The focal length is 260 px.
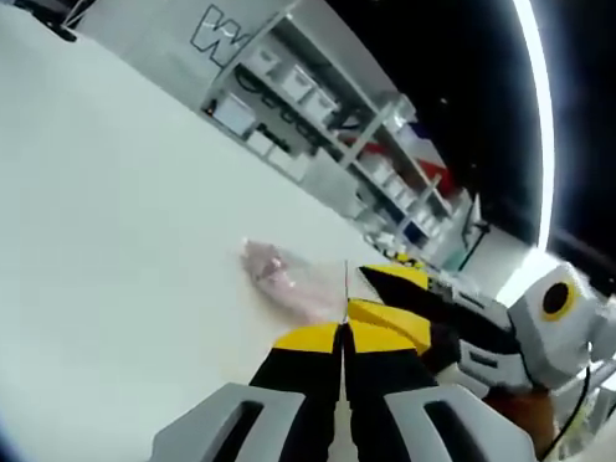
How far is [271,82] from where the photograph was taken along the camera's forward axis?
82.33 inches

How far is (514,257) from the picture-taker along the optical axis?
3.840m

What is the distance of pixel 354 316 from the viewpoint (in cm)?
13.2

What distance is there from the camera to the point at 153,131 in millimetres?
369

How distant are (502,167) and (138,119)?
4413mm

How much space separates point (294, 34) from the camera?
75.85 inches

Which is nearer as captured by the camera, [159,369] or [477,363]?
[159,369]

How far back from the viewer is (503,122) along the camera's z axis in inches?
93.06

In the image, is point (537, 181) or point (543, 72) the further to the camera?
point (537, 181)

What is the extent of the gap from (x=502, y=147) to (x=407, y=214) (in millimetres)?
1771

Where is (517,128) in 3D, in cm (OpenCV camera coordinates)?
(251.4, -120.7, 226.1)

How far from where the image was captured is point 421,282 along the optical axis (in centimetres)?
15.2

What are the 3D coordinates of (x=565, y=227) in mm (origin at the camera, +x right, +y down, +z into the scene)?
(4189, 80, 2766)

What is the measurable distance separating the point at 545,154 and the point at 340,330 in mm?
2894

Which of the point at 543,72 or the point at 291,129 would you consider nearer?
the point at 543,72

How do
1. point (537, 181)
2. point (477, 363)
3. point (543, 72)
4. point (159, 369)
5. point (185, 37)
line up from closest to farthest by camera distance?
point (159, 369) → point (477, 363) → point (543, 72) → point (185, 37) → point (537, 181)

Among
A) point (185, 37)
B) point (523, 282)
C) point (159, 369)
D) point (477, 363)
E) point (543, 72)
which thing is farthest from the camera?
point (523, 282)

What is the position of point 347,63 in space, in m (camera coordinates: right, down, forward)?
(0.450, -2.133, 2.863)

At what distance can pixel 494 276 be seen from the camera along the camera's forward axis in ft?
13.118

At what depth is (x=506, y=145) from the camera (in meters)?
2.709

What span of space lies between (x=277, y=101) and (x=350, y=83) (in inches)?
29.95

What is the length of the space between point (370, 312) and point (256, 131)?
8.833ft

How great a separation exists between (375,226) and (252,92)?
251.6 centimetres
